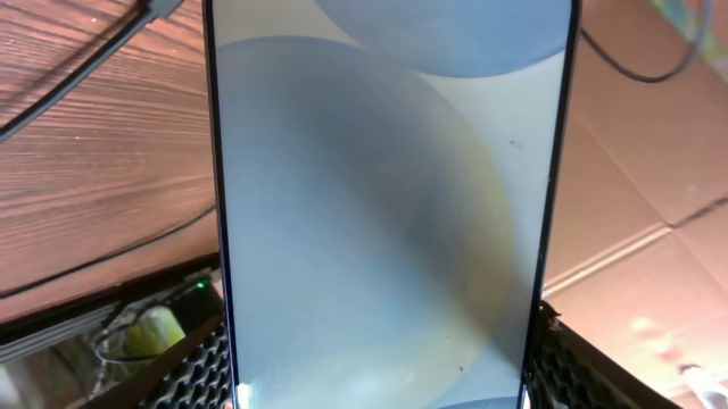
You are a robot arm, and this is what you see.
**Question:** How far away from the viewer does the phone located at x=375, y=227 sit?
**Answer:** Estimated at 0.081 meters.

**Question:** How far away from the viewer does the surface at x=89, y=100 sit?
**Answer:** Estimated at 0.182 meters.

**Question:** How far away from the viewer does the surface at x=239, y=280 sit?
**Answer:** Estimated at 0.084 meters.

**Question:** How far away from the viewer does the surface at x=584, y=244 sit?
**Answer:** Estimated at 0.785 meters.

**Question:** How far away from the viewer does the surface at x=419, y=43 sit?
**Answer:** Estimated at 0.072 meters.

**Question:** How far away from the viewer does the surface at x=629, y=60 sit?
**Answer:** Estimated at 0.709 meters.

